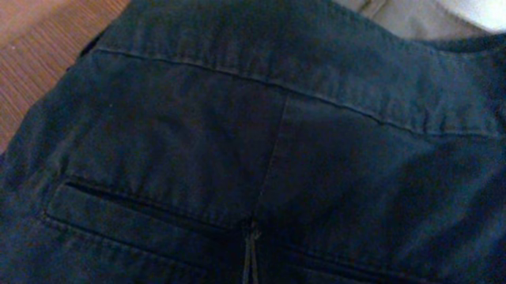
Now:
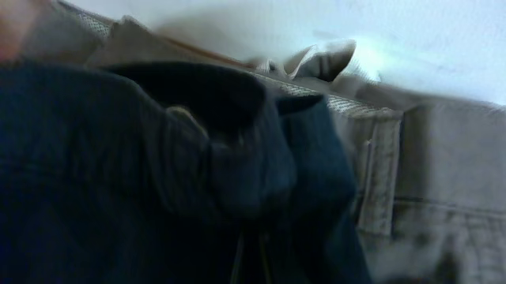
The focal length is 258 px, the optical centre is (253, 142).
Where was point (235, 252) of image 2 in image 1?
on the gripper
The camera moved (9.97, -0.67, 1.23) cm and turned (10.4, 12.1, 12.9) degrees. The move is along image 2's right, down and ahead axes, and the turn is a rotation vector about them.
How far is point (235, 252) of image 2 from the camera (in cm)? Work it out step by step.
In image 1: it moves with the camera, so can't triangulate
Depth ≈ 7.1 cm
